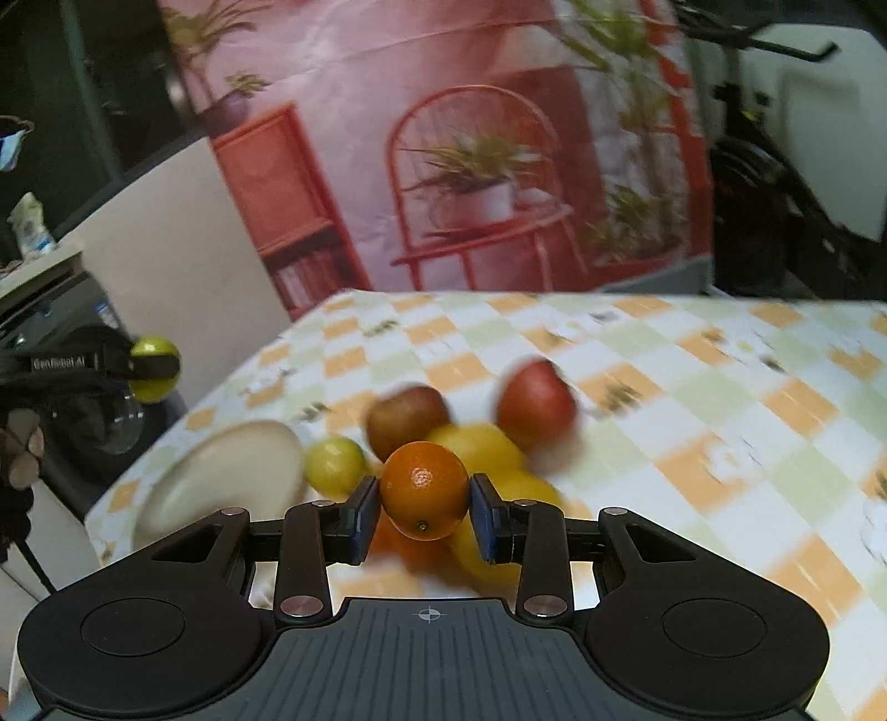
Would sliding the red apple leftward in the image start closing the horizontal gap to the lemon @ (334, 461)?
Yes
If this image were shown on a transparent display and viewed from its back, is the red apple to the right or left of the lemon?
Left
